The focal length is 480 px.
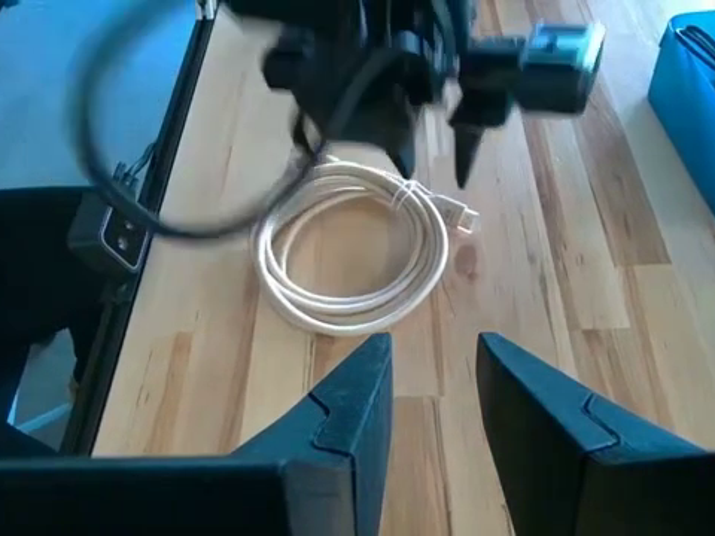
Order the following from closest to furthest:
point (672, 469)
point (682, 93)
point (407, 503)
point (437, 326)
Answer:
point (672, 469) < point (407, 503) < point (437, 326) < point (682, 93)

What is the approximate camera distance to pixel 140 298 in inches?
15.07

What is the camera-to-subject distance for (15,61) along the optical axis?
85.96 inches

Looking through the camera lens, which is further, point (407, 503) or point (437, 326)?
point (437, 326)

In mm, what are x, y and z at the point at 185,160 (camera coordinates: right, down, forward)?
(-157, -99, 455)

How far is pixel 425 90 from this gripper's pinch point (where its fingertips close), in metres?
0.140

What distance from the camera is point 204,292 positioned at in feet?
1.246

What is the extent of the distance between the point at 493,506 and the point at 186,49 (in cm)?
53.7

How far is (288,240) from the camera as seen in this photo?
39.6cm

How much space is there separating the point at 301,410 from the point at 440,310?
0.287 m

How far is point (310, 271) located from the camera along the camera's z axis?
37.8 cm

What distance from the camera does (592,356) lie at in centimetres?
31.6

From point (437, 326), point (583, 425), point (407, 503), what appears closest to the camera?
point (583, 425)

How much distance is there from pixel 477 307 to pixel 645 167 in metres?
0.201

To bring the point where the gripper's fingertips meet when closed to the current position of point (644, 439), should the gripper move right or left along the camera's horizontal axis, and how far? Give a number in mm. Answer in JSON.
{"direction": "right", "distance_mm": 17}

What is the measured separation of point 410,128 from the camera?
0.709ft

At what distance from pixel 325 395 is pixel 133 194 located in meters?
0.382

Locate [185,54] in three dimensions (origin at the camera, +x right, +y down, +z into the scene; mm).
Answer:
(-187, -234, 541)

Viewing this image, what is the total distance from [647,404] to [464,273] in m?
0.150

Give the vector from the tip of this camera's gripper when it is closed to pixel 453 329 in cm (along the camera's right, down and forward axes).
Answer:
(4.9, 2.5, 23.1)

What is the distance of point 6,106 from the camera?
2019mm

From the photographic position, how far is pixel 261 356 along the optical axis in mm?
347

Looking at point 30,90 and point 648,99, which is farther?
point 30,90

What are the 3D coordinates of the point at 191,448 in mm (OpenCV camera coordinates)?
(-107, 117, 320)

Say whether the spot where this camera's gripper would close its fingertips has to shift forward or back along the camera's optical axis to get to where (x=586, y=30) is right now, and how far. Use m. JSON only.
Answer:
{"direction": "forward", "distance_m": 0.120}

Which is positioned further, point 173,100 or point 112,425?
point 173,100
